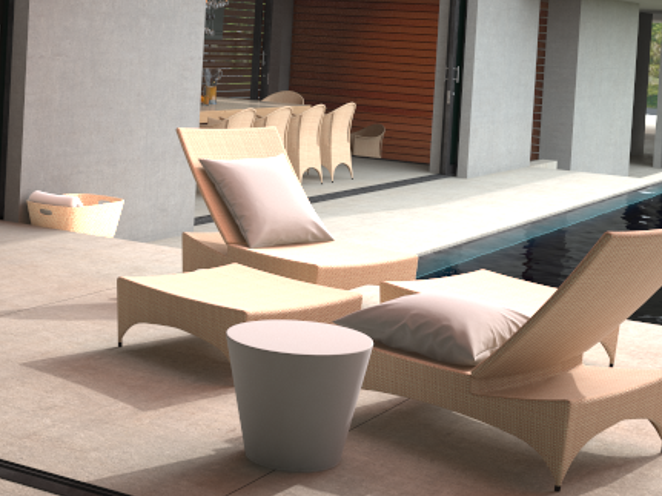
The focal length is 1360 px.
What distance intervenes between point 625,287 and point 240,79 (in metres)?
14.1

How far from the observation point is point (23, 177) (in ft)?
28.8

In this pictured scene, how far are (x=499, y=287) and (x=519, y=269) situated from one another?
4.04 m

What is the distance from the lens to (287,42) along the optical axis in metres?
21.9

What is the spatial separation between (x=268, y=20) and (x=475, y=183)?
408 cm

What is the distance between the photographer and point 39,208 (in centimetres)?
871

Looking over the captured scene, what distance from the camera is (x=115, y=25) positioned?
9477mm

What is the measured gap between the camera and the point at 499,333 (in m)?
4.83

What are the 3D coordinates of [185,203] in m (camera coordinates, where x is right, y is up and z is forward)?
(-1.14, 0.35, 10.64)

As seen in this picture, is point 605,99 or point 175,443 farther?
point 605,99

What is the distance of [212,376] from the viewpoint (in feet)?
17.8

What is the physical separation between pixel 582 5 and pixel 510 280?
1402 cm

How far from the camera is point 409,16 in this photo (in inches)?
829

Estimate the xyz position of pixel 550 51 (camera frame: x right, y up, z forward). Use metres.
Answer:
(3.18, 2.85, 19.83)

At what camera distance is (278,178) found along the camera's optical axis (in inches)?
280

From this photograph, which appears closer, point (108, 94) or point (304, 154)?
point (108, 94)

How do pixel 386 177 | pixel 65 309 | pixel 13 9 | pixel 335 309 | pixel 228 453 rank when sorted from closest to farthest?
1. pixel 228 453
2. pixel 335 309
3. pixel 65 309
4. pixel 13 9
5. pixel 386 177

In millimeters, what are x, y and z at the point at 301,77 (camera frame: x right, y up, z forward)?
(-468, 2770, 22025)

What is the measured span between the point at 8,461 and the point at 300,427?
2.96 feet

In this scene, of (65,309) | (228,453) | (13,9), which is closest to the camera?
(228,453)

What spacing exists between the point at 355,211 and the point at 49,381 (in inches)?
304

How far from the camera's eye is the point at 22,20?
8.63m
